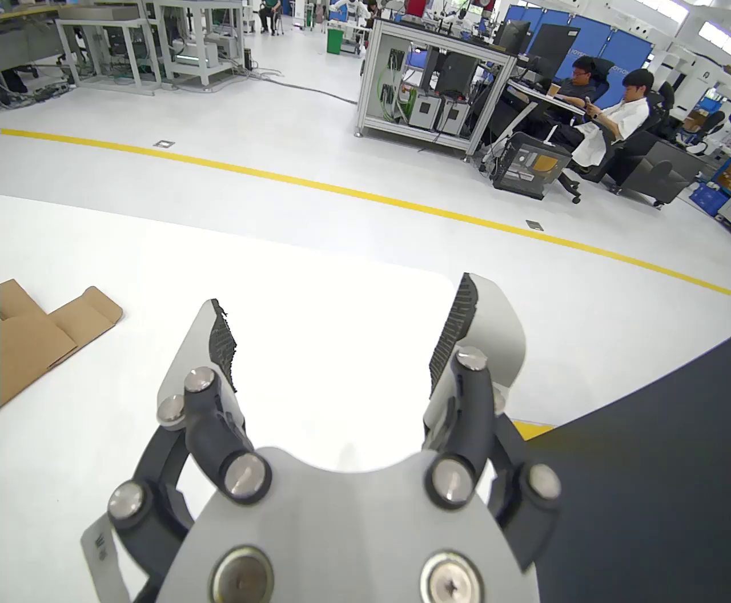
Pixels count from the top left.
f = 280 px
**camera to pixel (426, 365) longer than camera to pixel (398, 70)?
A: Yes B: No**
B

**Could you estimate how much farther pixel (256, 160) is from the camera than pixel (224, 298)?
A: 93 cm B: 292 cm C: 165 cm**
C

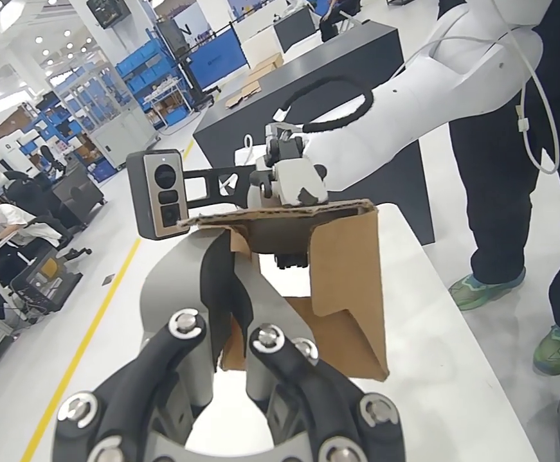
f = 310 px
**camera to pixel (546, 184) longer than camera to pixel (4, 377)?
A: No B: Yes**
A

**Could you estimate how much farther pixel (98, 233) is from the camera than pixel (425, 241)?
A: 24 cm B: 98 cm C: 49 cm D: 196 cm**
D

